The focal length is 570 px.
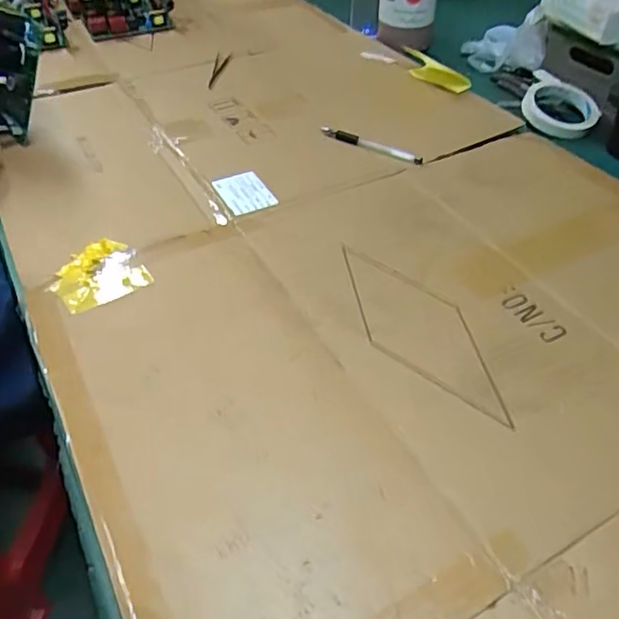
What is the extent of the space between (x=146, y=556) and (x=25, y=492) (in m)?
0.941

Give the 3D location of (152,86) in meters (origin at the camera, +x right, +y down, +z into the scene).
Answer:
(-0.229, -0.325, 0.831)

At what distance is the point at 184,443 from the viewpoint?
39.3 cm

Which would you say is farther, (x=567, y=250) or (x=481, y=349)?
(x=567, y=250)

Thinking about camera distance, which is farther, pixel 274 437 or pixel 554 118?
pixel 554 118

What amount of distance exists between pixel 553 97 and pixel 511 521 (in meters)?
0.640

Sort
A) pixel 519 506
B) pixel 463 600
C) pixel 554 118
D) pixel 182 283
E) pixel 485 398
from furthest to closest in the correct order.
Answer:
1. pixel 554 118
2. pixel 182 283
3. pixel 485 398
4. pixel 519 506
5. pixel 463 600

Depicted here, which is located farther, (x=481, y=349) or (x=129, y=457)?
(x=481, y=349)

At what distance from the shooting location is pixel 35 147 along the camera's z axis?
2.175ft

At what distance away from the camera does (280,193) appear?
24.75 inches

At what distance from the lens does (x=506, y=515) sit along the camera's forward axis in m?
0.366

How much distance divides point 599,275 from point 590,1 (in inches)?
17.25

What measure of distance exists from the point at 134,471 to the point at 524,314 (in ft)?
1.120

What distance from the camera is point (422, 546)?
1.142 feet

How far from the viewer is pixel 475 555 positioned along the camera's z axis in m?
0.346

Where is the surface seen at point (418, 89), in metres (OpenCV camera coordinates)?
(0.155, -0.313, 0.813)

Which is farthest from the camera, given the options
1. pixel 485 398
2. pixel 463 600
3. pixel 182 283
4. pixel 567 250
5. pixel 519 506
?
pixel 567 250

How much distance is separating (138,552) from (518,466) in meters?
0.256

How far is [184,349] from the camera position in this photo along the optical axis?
446mm

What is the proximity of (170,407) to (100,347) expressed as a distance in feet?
0.302

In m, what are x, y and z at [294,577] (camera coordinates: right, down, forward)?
(-0.008, 0.155, 0.330)

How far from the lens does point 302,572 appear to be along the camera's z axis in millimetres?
333

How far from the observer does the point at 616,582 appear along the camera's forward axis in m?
0.337
